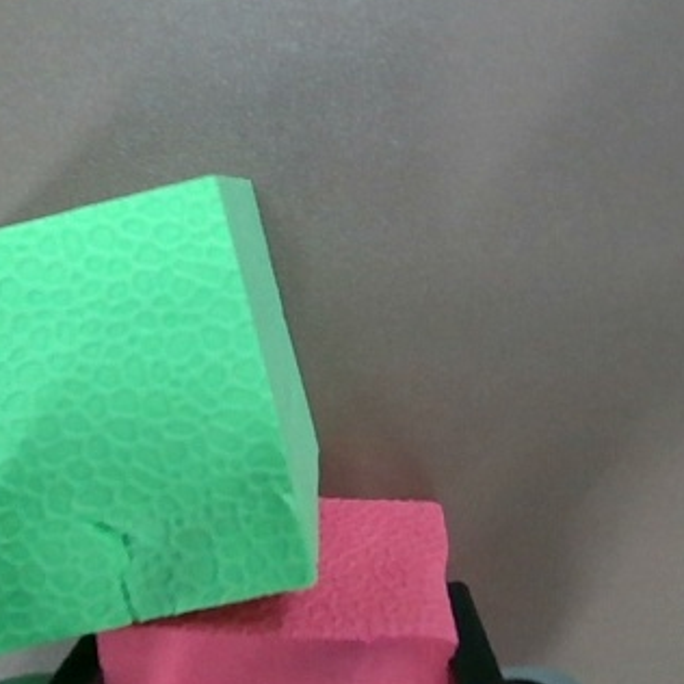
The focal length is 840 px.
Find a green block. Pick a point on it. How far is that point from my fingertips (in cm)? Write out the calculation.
Where the fingertips would meet: pixel (289, 622), depth ~ 16.4 cm
Green block: pixel (68, 395), depth ~ 11.4 cm
Forward = object depth - fingertip depth = 11.4 - 16.4 = -5.0 cm
Right of the fingertips ~ -2.7 cm
Down from the fingertips ~ -4.9 cm
Straight-line distance = sqrt(forward**2 + right**2 + down**2) = sqrt((-5.0)**2 + (-2.7)**2 + (-4.9)**2) = 7.5 cm
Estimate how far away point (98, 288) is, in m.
0.11
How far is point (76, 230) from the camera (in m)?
0.11
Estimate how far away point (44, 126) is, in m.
0.17
